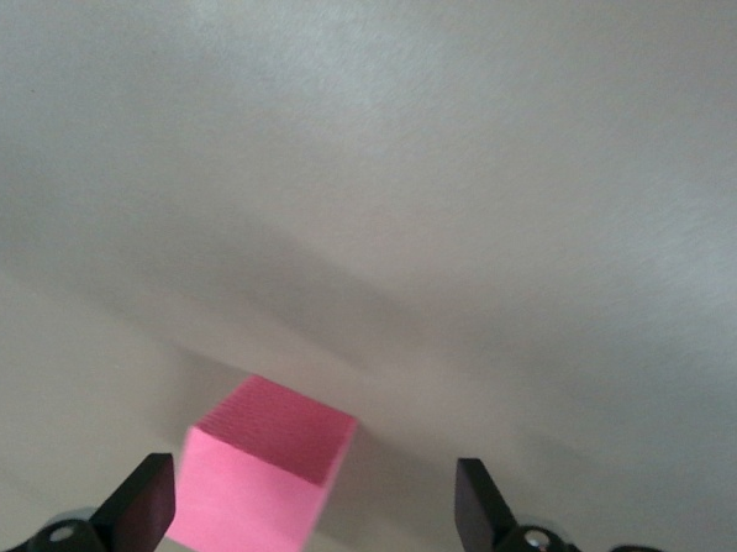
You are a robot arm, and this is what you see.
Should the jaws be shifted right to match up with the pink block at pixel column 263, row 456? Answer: Nope
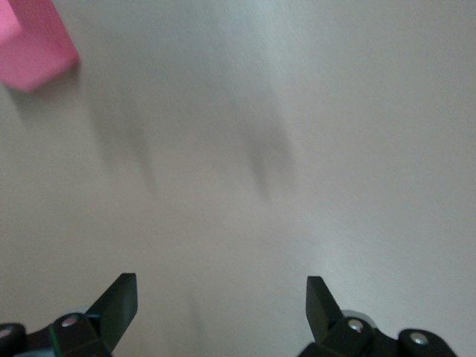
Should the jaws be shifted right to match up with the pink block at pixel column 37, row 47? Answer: Nope
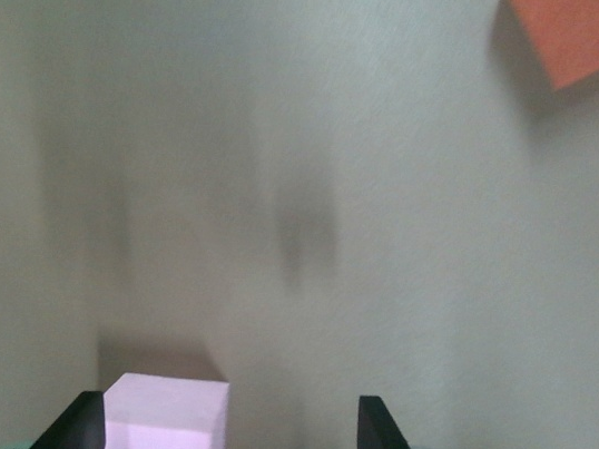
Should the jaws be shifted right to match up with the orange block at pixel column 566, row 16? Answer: Yep
